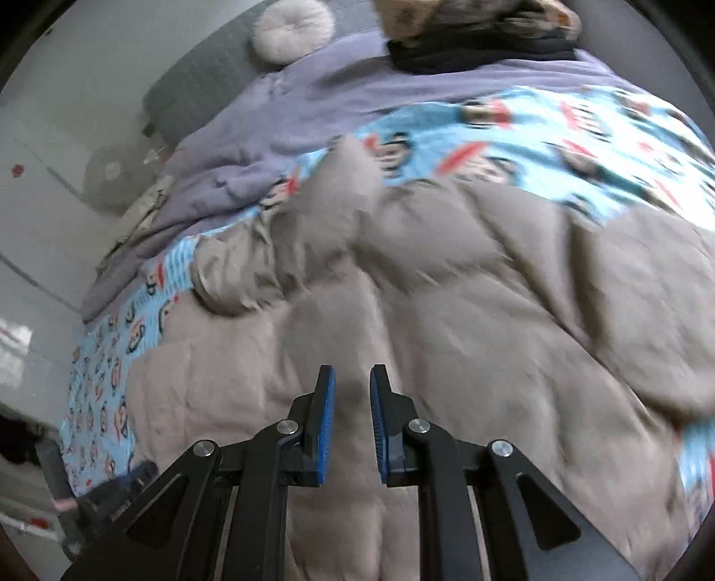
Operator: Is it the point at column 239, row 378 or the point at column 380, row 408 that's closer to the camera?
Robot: Pretty sure it's the point at column 380, row 408.
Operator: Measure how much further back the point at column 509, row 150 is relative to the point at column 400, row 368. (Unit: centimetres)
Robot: Estimated 5.0 cm.
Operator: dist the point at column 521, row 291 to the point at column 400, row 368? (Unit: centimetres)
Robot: Approximately 8.5 cm.
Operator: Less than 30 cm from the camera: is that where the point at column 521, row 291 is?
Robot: Yes.
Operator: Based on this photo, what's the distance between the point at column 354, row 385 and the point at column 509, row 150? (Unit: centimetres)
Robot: Just about 25.9 cm.
